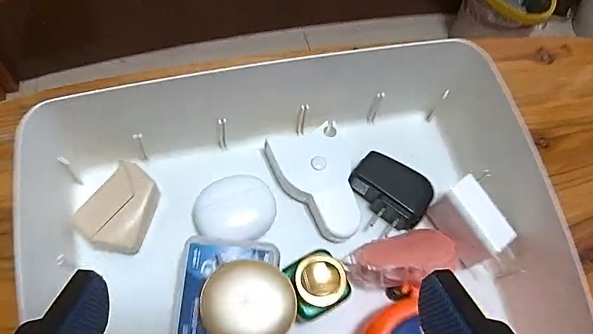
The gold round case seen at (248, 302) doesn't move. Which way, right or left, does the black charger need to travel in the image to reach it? Left.
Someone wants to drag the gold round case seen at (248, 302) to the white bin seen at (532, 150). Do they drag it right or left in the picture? Right.
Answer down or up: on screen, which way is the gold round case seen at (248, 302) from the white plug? Down.
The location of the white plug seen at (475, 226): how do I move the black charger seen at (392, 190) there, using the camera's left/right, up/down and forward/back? 4.9 centimeters right, then 2.3 centimeters down, then 3.1 centimeters back.
